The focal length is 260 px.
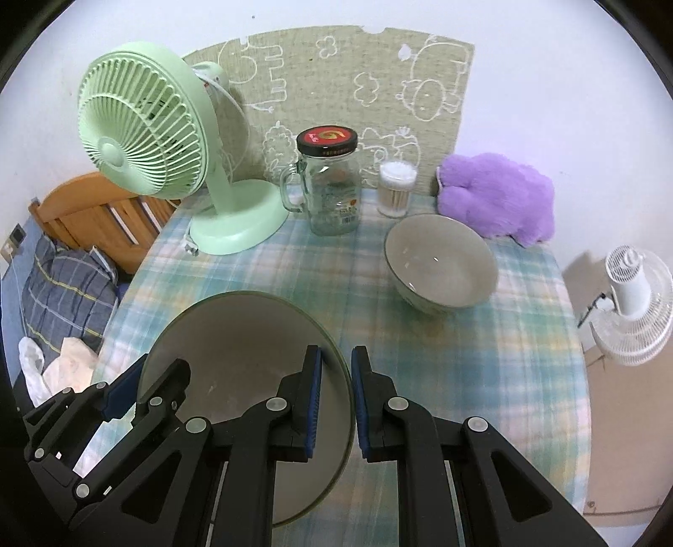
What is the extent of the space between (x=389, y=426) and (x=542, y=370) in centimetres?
29.4

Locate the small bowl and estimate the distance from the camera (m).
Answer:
(440, 263), 0.289 m

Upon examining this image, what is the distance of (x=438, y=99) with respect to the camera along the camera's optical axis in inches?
10.90

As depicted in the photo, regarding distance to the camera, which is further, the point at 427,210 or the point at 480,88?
the point at 427,210

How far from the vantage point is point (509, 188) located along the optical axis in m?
0.29

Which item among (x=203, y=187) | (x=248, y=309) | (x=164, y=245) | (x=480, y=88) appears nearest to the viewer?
(x=248, y=309)

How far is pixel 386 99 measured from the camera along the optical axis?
0.29 meters

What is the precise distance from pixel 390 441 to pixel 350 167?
10.99 inches

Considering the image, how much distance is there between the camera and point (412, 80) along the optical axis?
262 millimetres

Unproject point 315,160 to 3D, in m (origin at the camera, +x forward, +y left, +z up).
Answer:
(0.265, 0.021, 0.141)

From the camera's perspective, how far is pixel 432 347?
0.26m

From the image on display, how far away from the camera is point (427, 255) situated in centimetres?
28.9

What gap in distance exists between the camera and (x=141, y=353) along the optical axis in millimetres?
263

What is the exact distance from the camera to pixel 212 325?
0.14 m

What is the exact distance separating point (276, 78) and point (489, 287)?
0.39 m

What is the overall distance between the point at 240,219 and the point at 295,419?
13.58 inches

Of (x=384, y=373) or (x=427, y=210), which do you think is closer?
(x=384, y=373)

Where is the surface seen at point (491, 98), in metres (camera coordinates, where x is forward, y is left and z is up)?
(0.247, -0.228, 0.274)
